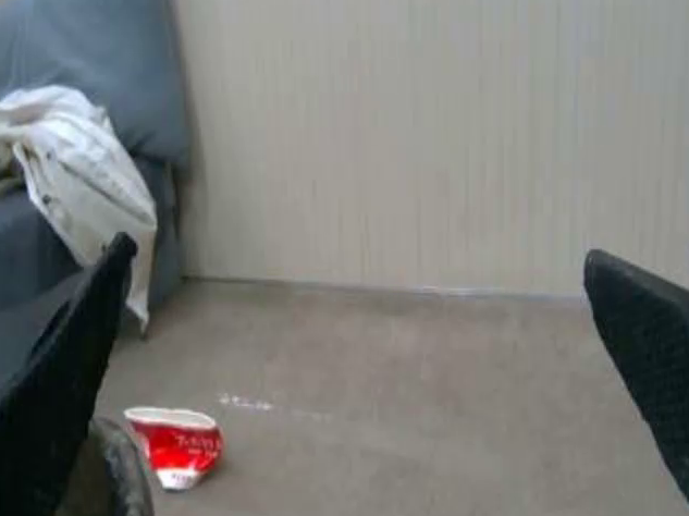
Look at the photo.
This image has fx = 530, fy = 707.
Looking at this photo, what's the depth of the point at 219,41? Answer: 127.3 centimetres
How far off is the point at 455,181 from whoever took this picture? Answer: 117.2 centimetres
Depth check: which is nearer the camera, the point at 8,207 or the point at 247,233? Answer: The point at 8,207
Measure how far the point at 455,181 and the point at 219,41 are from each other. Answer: 60.7 centimetres
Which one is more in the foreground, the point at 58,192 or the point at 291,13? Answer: The point at 58,192
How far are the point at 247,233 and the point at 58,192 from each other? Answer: 46.9 centimetres
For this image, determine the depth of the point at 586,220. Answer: 110.6 centimetres
